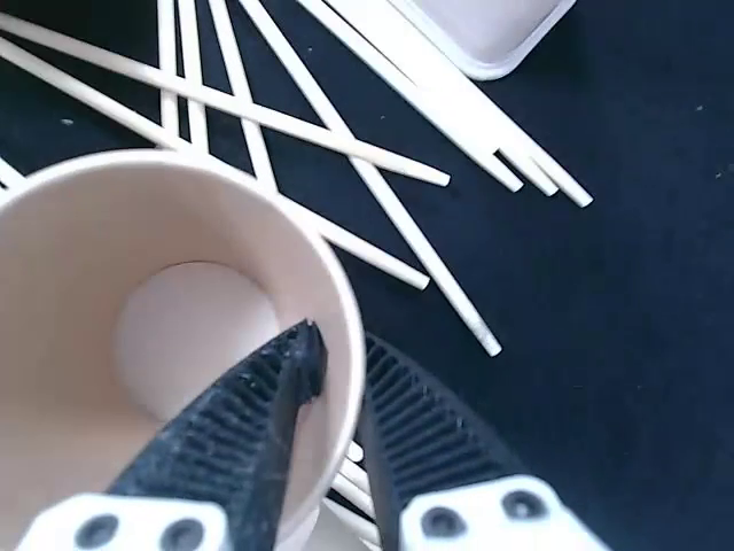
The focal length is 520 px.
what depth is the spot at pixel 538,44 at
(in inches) 8.2
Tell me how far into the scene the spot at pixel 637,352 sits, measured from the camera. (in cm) 20.8
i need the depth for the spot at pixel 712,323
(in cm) 21.2
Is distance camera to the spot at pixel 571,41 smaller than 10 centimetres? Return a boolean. False
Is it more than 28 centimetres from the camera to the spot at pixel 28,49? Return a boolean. False
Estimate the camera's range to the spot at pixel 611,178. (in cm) 21.0
